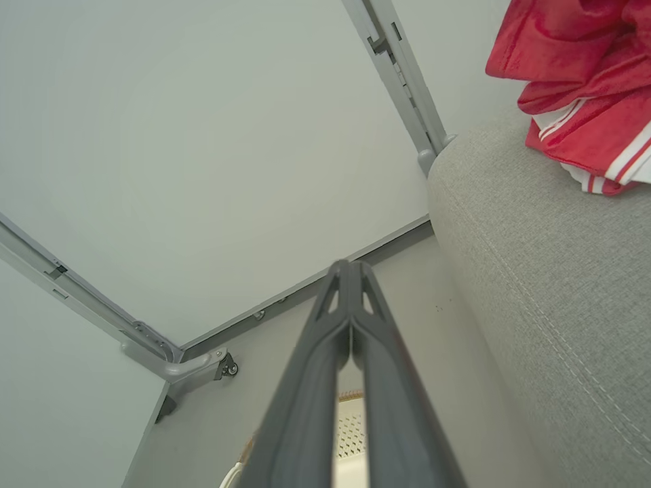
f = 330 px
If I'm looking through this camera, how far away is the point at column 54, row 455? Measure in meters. 0.676
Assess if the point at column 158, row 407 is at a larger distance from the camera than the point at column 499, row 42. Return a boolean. true
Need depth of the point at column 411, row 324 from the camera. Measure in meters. 0.725
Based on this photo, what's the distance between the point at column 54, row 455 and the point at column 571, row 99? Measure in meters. 1.031
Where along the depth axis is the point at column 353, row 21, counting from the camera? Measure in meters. 0.643
